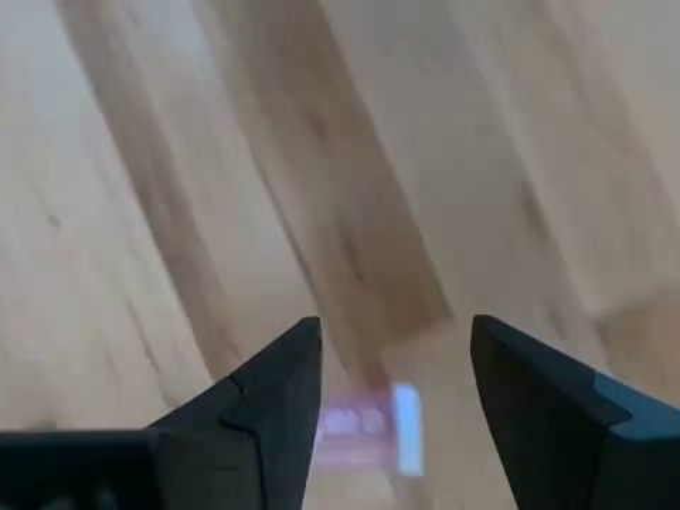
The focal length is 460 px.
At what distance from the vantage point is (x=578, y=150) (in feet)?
0.524

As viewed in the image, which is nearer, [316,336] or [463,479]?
[316,336]

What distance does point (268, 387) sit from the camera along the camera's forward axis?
7.0 centimetres

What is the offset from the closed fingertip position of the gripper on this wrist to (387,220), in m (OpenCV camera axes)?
(0.001, -0.031, 0.054)

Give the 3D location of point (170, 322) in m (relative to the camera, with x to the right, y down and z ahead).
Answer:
(-0.060, 0.024, 0.166)

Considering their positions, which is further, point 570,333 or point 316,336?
point 570,333

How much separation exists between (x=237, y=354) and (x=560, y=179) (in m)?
0.131

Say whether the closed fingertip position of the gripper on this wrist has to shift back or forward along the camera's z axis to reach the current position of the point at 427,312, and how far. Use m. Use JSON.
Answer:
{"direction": "forward", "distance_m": 0.053}

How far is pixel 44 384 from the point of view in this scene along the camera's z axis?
0.167 metres

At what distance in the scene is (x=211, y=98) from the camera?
0.540 ft

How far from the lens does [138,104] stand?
0.544 ft

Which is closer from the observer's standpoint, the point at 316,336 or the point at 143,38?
the point at 316,336

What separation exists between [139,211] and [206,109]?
0.043 meters

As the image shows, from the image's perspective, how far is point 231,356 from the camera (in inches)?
6.48

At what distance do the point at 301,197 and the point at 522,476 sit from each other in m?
0.113

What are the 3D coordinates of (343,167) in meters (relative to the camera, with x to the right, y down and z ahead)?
(0.001, -0.031, 0.163)

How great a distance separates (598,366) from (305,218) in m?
0.117

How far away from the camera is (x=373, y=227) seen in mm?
163

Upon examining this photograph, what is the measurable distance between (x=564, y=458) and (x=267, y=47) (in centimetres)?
15.4

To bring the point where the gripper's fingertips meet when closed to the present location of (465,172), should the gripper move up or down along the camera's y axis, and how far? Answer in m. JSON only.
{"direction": "up", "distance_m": 0.048}

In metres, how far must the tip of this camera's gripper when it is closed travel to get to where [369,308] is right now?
0.054

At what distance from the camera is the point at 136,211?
16.6 cm

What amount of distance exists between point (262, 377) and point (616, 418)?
0.051m

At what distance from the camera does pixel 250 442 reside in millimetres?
56

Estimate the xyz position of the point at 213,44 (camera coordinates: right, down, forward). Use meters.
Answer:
(-0.045, -0.075, 0.165)
